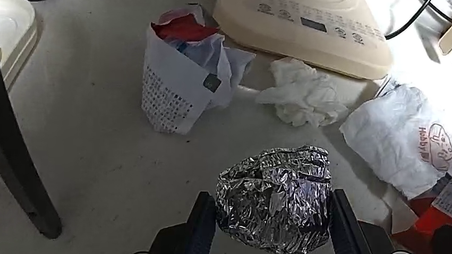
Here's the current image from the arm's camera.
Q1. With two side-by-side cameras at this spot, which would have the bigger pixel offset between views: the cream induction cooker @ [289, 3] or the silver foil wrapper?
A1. The silver foil wrapper.

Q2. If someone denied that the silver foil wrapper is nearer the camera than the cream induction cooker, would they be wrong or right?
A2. Wrong.

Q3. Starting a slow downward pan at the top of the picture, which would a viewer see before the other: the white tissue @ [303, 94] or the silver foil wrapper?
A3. The white tissue.

